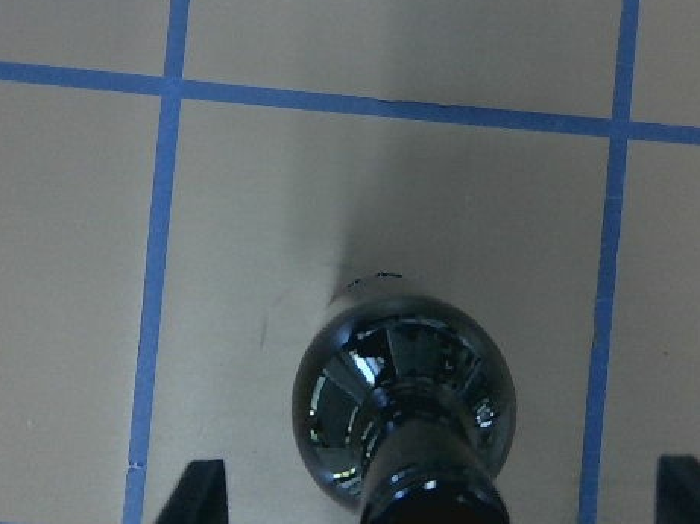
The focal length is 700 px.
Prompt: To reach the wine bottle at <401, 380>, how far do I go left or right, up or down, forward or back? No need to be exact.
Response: left 0.01 meters; up 0.01 meters; forward 0.04 meters

